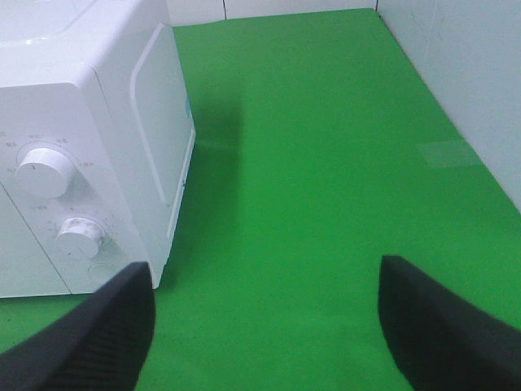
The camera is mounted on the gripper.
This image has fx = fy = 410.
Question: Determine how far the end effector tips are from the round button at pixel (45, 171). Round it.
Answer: 10in.

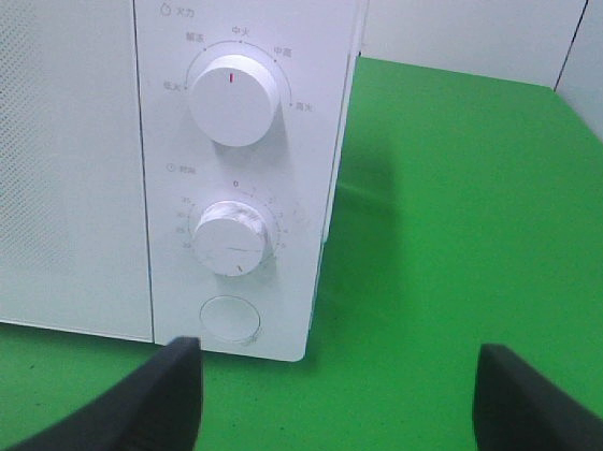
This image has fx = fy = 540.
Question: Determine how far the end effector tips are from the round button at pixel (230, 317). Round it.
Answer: 8in.

